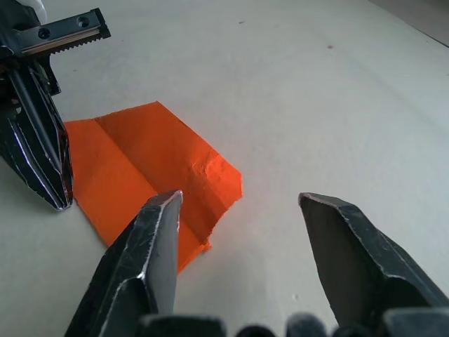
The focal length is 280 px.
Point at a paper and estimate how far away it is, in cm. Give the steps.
Position in the image: (135, 154)
Endpoints: (97, 231), (187, 127)
Apparent size = sqrt((187 - 97)^2 + (231 - 127)^2) = 138 px
Physical size: about 7.0 cm
Depth = focal length * physical size / apparent size = 280 * 7.0 / 138 = 14.2 cm
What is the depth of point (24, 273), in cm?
13.0
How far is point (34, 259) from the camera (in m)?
0.134
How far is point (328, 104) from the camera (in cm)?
17.6
